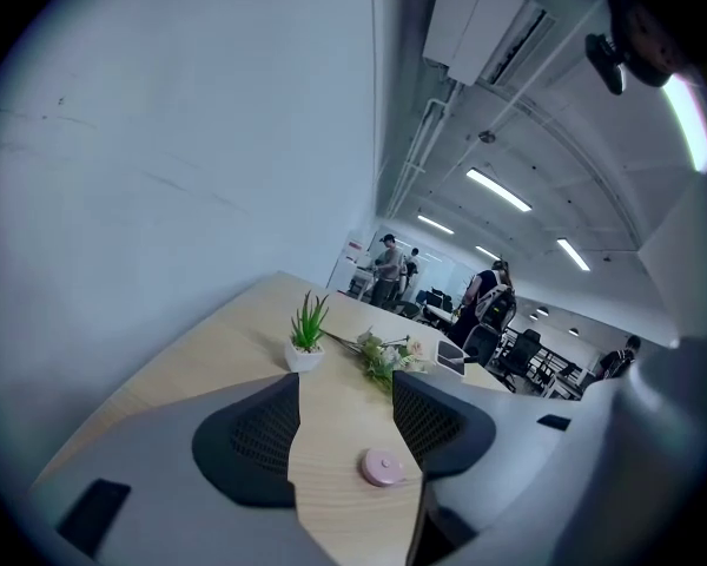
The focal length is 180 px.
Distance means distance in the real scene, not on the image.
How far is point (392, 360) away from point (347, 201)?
170.0 centimetres

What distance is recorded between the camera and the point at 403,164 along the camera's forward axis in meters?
2.834

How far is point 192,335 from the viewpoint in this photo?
22.1cm

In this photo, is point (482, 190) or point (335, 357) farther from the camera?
point (482, 190)

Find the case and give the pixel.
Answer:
(382, 465)

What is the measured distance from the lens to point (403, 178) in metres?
3.208

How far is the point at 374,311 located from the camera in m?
0.828

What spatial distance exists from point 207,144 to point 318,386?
54.9 centimetres

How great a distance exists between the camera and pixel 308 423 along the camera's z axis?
0.189 m

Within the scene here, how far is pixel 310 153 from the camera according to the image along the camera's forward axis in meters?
0.701

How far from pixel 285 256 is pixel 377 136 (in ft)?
5.680

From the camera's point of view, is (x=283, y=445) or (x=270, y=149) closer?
(x=283, y=445)

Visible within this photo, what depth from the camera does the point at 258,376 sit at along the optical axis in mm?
224

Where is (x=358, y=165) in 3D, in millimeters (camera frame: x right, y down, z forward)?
(57, -1119, 1524)

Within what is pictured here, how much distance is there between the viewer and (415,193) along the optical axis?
4222 mm

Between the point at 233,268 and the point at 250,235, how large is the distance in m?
0.132

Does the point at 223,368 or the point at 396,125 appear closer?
the point at 223,368

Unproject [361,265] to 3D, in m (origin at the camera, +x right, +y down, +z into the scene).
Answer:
(0.155, -0.345, 3.578)
